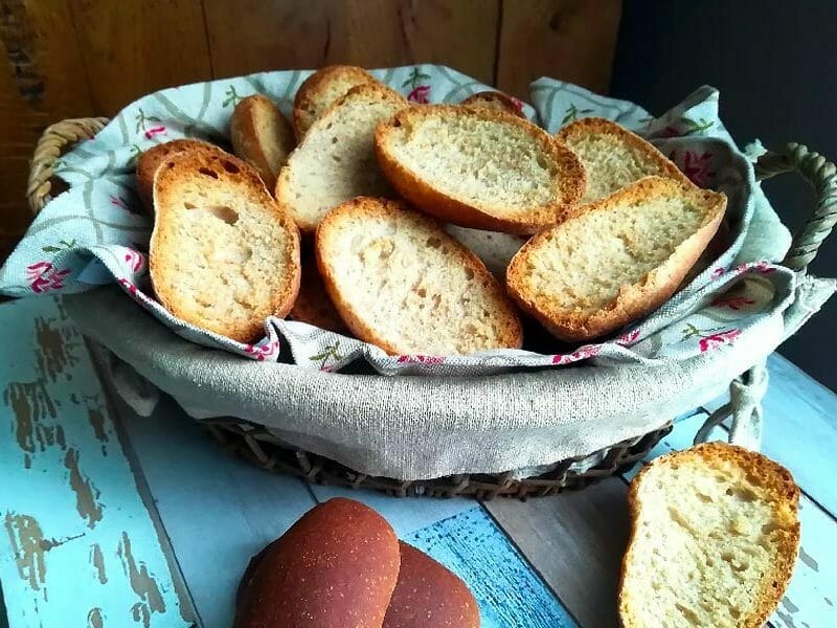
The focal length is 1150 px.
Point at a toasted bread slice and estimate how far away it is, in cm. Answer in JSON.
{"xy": [615, 256], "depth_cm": 58.6}
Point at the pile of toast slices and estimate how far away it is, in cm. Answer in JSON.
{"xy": [417, 221], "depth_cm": 60.4}
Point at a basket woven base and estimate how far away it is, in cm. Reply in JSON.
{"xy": [448, 486], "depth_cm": 55.1}
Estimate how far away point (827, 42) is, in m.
0.722
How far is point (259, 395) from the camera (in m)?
0.500
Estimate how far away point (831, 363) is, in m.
0.789
